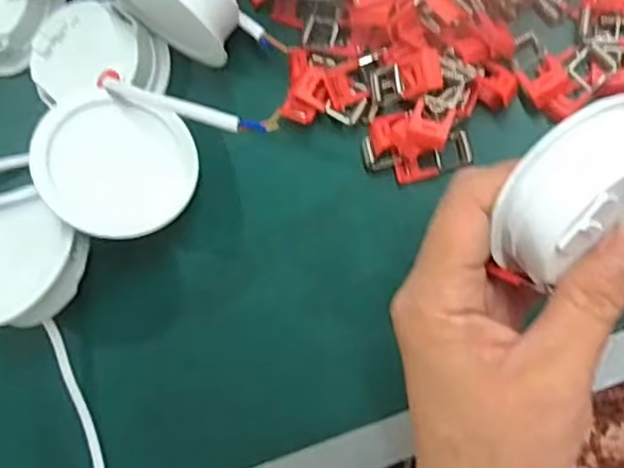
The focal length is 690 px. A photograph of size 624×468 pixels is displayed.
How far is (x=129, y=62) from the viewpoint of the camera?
1.134 feet

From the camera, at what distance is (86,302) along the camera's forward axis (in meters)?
0.369

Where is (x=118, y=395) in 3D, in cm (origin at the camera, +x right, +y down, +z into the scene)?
(-9.7, 8.1, 36.4)

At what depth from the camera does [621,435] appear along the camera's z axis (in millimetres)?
327

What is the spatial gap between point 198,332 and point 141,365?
0.034 metres

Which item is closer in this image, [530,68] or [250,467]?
[530,68]

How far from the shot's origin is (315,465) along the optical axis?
0.350 metres

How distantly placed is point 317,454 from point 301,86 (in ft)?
0.596

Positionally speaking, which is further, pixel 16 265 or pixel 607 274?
pixel 16 265

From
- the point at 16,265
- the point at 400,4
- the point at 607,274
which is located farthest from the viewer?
the point at 16,265

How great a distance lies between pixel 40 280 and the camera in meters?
0.333

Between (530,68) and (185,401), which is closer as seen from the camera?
(530,68)

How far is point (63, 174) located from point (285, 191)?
0.102 m

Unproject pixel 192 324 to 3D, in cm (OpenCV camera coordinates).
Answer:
(-5.9, 4.5, 35.3)

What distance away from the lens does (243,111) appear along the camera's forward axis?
0.352m

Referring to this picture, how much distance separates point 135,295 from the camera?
36.2cm

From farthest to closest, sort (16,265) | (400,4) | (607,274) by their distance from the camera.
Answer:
(16,265) > (400,4) > (607,274)

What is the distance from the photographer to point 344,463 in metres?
0.349

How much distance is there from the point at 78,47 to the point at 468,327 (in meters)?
0.249

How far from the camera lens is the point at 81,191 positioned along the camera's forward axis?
320mm

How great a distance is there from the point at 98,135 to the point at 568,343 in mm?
232

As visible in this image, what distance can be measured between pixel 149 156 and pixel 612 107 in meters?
0.214

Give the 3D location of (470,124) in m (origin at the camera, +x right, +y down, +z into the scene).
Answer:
(0.075, -0.052, 0.318)
